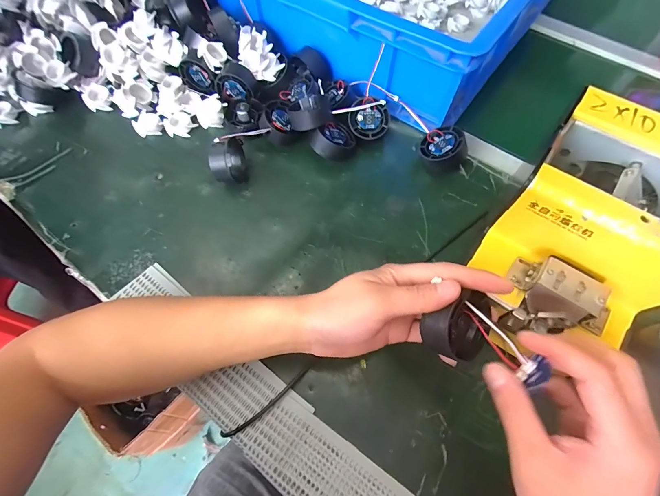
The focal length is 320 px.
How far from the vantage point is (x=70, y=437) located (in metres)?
0.916

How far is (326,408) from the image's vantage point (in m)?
0.282

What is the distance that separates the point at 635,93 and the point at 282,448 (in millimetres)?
763

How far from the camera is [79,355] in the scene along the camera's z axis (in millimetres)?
241

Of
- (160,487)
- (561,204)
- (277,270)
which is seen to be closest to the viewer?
(561,204)

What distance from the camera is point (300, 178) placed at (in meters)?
0.400

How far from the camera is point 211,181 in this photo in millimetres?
387

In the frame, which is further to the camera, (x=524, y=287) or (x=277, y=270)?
(x=277, y=270)

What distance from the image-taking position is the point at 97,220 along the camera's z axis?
372 millimetres

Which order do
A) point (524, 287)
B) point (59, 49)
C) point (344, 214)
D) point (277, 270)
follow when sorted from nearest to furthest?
point (524, 287) < point (277, 270) < point (344, 214) < point (59, 49)

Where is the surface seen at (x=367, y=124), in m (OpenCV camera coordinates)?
(0.048, -0.159, 0.407)

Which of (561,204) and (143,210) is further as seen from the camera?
(143,210)

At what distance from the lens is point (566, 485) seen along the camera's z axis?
0.176 m

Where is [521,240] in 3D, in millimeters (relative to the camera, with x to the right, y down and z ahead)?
(158, -7, 261)

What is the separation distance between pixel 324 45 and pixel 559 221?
0.377 metres

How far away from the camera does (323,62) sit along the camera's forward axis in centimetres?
44.0

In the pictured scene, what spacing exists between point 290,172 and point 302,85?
0.405 feet

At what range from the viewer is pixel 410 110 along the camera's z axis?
42.1 centimetres

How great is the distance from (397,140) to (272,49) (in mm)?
215

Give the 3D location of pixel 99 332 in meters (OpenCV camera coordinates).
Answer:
(-0.180, 0.066, 0.247)

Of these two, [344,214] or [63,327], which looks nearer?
[63,327]

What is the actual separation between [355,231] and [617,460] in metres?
0.270

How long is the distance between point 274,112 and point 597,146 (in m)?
0.331
